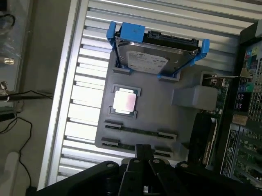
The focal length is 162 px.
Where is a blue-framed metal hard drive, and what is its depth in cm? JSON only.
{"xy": [153, 59], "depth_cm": 23.3}
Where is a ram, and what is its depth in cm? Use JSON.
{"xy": [124, 146], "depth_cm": 32.9}
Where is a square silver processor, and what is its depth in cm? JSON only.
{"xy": [123, 101], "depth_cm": 32.1}
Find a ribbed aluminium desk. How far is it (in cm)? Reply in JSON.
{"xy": [94, 52], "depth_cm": 34.4}
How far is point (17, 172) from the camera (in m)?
1.226
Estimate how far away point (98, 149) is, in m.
0.345
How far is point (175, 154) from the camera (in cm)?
33.5
